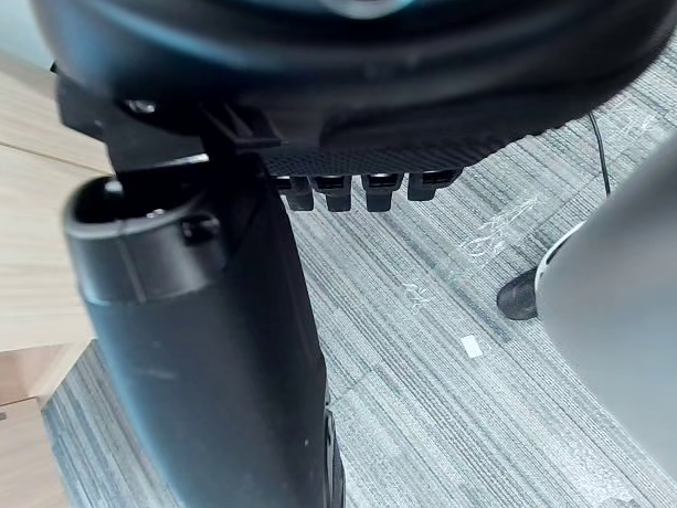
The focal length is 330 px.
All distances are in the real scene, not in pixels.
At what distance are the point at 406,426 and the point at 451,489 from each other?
0.418ft

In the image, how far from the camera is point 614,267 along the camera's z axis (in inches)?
3.58

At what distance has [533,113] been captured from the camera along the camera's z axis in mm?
55

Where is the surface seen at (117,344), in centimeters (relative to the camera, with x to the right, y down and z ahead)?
(-3.1, 1.3, 4.7)

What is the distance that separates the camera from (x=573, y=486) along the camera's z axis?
53.3cm

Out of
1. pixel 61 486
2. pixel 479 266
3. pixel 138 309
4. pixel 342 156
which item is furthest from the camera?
pixel 61 486

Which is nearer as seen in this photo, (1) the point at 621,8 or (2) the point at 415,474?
(1) the point at 621,8

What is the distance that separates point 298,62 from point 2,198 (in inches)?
22.34

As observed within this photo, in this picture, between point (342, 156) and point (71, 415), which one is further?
point (71, 415)

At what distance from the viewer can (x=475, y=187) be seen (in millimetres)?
615

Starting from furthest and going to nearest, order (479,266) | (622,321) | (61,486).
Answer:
(61,486), (479,266), (622,321)

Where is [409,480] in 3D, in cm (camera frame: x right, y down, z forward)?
(13.5, 43.5, 63.5)

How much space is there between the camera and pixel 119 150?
0.046 metres

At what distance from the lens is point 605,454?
51.9 cm

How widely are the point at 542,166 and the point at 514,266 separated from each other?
0.584 ft

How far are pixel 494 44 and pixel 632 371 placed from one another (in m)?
0.096

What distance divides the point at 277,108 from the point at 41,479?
1407 mm

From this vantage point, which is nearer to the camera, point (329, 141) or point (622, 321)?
point (329, 141)

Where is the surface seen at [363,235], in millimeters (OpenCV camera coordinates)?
(53, -37, 698)

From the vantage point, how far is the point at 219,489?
0.060 meters

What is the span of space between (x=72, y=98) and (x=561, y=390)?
2.264 feet

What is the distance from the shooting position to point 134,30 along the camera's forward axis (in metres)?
0.038

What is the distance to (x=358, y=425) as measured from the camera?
680 millimetres
